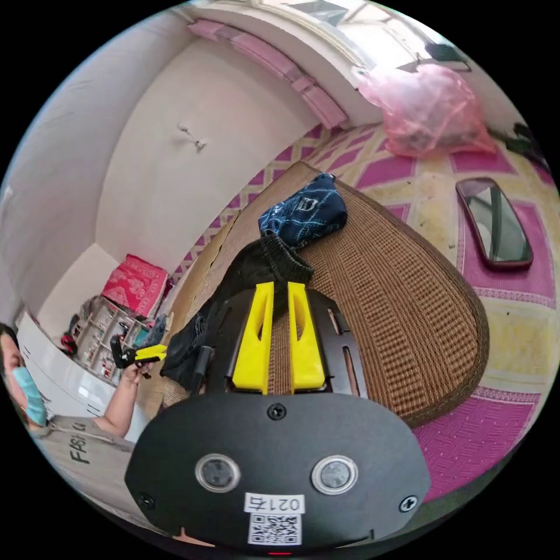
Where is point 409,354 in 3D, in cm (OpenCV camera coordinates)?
(21.3, 11.1, 21.5)

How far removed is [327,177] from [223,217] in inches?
88.68

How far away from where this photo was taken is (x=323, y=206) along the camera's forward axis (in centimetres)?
52.8

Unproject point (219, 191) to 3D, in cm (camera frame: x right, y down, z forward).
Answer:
(-93.7, -146.0, 216.9)

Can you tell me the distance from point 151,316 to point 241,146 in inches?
134.21

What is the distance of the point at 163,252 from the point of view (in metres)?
2.854

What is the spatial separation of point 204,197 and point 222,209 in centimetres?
35.5

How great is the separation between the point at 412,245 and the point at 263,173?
2.331 metres

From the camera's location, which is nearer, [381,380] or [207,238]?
[381,380]

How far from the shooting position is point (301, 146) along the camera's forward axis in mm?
1726

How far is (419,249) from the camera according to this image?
0.292 meters

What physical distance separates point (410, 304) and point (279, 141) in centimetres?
245.8

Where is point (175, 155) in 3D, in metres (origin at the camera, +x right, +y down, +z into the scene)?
(-1.546, -1.937, 1.656)

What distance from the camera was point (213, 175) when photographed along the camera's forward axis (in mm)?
1987

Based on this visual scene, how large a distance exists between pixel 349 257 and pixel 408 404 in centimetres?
37.2

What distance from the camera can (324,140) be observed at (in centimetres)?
163.7

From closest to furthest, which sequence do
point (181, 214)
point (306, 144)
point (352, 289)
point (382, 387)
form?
point (382, 387) < point (352, 289) < point (306, 144) < point (181, 214)

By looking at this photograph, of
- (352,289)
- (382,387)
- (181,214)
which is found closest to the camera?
(382,387)

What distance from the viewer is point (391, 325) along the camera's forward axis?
0.873 feet

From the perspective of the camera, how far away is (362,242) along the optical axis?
16.83 inches

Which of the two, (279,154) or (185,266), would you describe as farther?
(185,266)

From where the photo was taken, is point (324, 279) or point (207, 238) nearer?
point (324, 279)

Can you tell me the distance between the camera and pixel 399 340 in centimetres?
24.0
